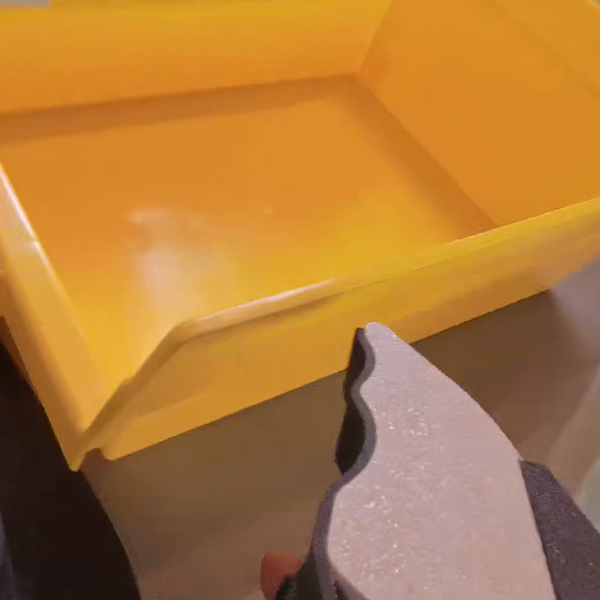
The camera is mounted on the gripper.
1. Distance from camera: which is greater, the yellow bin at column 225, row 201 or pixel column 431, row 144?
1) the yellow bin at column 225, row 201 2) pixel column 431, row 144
2
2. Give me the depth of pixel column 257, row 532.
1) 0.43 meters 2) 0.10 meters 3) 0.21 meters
3
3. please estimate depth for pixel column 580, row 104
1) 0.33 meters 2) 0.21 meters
1
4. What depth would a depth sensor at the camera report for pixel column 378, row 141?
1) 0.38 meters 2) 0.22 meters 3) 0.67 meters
1
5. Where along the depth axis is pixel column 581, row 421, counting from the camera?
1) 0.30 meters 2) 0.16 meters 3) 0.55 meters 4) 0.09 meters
1
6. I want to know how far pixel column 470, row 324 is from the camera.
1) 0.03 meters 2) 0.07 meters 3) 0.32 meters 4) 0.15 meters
3
